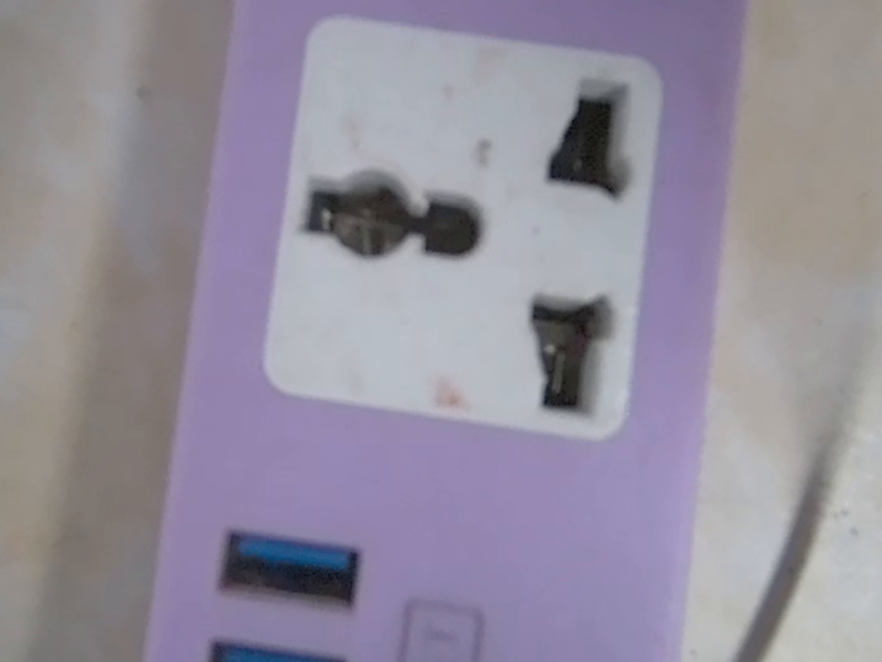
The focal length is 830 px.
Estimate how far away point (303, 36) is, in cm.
7.0
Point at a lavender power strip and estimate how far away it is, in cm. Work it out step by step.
Location: (445, 459)
Endpoints: (198, 264), (713, 317)
Span in the image = √((713 - 198)² + (317 - 264)²) = 518 px
True span ≈ 4.3 cm
Distance from the camera = focal length · true span / span in the image = 830 · 4.3 / 518 = 6.9 cm
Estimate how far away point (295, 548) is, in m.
0.069
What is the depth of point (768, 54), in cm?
10.1
